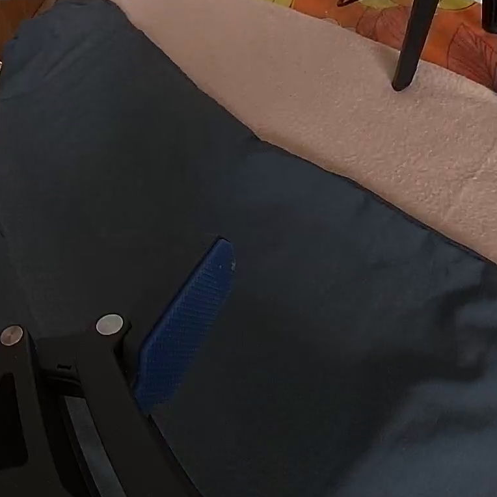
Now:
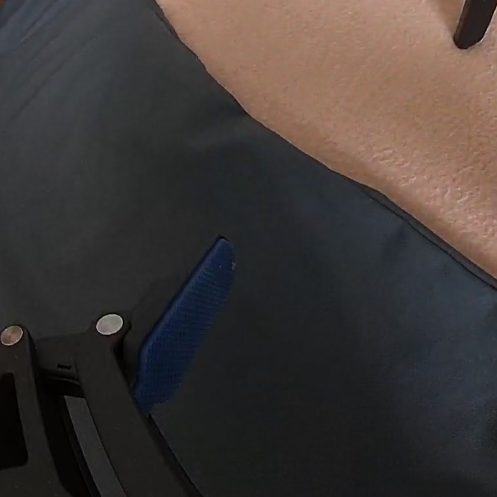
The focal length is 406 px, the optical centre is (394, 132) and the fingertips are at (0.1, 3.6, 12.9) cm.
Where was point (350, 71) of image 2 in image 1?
[322, 106]
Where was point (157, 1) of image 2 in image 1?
[168, 56]
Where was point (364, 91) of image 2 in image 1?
[334, 120]
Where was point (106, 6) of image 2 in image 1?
[122, 59]
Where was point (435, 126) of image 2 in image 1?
[383, 140]
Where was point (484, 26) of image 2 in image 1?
[411, 75]
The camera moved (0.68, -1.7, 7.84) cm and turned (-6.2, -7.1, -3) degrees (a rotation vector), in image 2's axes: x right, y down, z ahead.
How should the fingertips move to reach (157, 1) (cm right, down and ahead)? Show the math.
Same point in image 1: (168, 56)
Lens distortion: too large to triangulate
Estimated depth: about 19.6 cm
Right of the camera: about -13.7 cm
Down from the camera: about -7.6 cm
From the fingertips = (right, down, depth) - fingertips = (-13.7, -7.6, 19.6) - (0.1, 3.6, 12.9) = (-13.8, -11.2, 6.7) cm
If I closed now, would that point be between the fingertips? no
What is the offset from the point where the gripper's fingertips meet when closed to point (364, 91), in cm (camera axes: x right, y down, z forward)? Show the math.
Same point in image 1: (334, 120)
Lens distortion: small
Corrected for the turn = (334, 120) rotated by (6.2, 7.1, 3) degrees = (386, 74)
Parallax in x = 386 - 364 = 22 px
Pixels from centre = 386 - 394 = -8 px
Depth = (focal length * move right - pixels from centre * move ahead) / parallax = (406 * 0.68 - (-8) * 7.84) / 22 = (276.08 - (-62.72)) / 22 = 338.8 / 22 = 15.4 cm
Right of the camera = (x - centre x) * depth / focal length = (364 - 394) * 15.4 / 406 = -1.1 cm
Down from the camera = (y - centre y) * depth / focal length = (91 - 132) * 15.4 / 406 = -1.6 cm
From the fingertips = (right, down, depth) - fingertips = (-1.1, -1.6, 15.4) - (0.1, 3.6, 12.9) = (-1.2, -5.2, 2.5) cm
If I closed now, would that point be between the fingertips? no
